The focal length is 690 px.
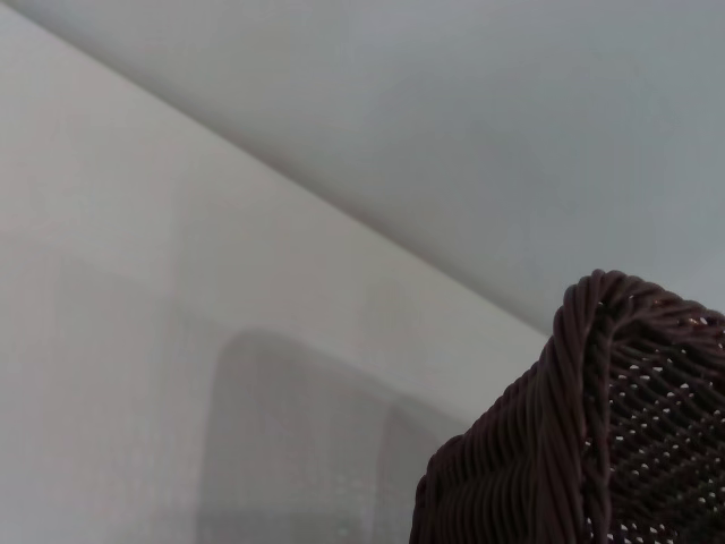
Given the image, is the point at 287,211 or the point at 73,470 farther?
the point at 287,211

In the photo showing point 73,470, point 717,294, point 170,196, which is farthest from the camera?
point 717,294

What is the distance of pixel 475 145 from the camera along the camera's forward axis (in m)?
0.41

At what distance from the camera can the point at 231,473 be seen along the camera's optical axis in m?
0.26

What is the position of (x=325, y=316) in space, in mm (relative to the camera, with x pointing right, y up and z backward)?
(-15, -21, -353)

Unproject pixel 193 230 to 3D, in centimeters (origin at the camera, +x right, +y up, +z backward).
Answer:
(-7.4, 2.0, -31.5)

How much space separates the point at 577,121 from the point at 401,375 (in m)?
0.18

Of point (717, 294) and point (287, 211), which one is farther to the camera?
point (717, 294)

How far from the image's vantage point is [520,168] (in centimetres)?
42.5

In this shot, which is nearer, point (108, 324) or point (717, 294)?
point (108, 324)

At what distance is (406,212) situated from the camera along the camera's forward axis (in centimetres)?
44.7

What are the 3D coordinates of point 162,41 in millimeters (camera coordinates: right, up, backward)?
(-95, 115, -343)

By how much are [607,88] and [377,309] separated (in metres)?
0.18

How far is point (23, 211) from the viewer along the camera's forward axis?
25.5 centimetres

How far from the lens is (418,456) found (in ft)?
1.14

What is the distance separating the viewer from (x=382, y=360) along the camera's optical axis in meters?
0.37

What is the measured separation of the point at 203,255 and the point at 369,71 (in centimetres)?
13.5

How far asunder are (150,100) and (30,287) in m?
0.14

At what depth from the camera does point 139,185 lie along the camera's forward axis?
1.005ft

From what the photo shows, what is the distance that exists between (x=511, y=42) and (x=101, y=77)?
20.3 cm

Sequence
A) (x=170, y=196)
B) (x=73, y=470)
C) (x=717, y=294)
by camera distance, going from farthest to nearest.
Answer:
1. (x=717, y=294)
2. (x=170, y=196)
3. (x=73, y=470)

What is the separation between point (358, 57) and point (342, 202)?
10.2 centimetres

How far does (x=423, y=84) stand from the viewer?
373mm
